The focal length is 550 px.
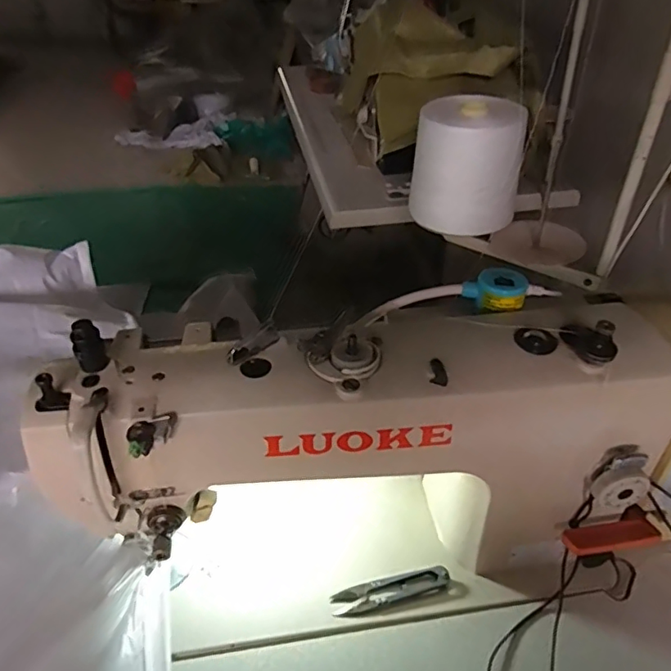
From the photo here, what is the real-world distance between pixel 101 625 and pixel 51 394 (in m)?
0.213

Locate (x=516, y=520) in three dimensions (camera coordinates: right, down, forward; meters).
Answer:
(0.150, 0.153, 0.458)

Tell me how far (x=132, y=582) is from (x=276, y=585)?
124 millimetres

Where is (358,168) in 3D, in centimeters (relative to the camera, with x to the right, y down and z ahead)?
(5.2, -38.7, 128.4)

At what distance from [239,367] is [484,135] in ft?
1.695

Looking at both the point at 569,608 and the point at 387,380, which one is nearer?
the point at 387,380

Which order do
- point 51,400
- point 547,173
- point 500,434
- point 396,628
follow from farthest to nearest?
1. point 547,173
2. point 396,628
3. point 500,434
4. point 51,400

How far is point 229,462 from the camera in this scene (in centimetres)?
37.4

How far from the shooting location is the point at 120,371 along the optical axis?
0.374 meters

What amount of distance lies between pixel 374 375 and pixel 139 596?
0.951 feet

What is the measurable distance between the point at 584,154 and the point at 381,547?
113.9 centimetres

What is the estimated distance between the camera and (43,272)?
762 millimetres

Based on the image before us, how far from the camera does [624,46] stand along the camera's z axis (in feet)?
3.884

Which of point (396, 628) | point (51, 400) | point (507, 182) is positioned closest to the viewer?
point (51, 400)

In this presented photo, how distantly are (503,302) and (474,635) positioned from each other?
0.891 ft

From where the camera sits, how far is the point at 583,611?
47.0 cm

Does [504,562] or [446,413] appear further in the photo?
[504,562]

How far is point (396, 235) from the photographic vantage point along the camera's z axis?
6.765ft

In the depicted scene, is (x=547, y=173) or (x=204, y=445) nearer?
(x=204, y=445)

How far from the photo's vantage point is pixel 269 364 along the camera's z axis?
379mm

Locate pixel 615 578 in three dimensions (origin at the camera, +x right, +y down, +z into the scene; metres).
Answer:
(0.249, 0.216, 0.491)

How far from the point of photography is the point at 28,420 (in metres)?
0.346

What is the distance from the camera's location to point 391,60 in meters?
1.097
